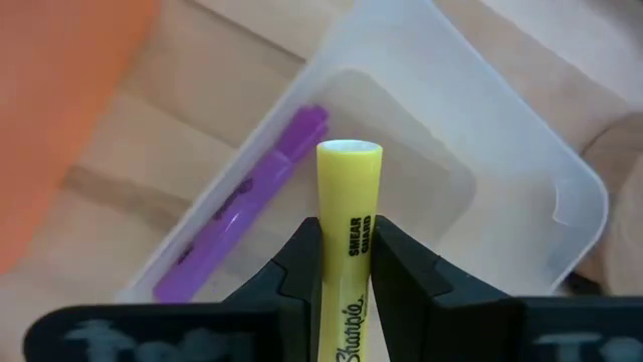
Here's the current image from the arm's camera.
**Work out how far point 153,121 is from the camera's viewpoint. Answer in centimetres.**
It's about 16.2 cm away.

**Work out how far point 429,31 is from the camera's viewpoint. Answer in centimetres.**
It's about 17.3 cm away.

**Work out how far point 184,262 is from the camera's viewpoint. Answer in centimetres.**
It's about 15.6 cm away.

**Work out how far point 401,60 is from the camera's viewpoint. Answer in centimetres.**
It's about 17.3 cm away.

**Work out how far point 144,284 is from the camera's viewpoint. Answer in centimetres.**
It's about 17.2 cm away.

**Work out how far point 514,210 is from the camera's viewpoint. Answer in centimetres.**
It's about 19.4 cm away.

